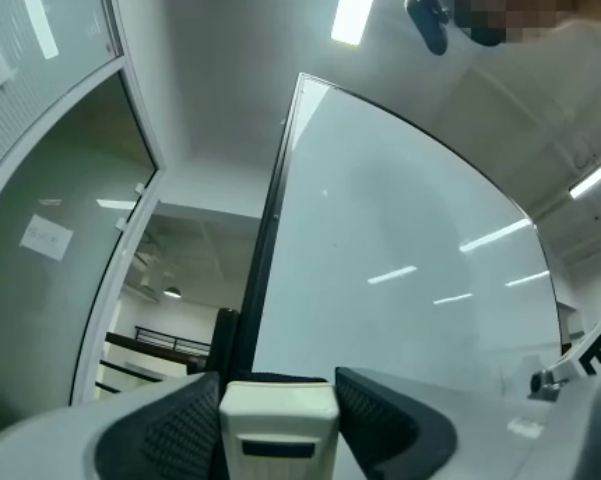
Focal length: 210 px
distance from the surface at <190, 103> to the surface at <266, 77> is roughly 0.780 m
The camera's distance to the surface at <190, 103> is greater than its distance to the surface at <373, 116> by 1.335 m.
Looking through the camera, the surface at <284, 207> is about 0.259 m away.
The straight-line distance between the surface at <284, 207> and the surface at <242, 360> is 0.179 m.
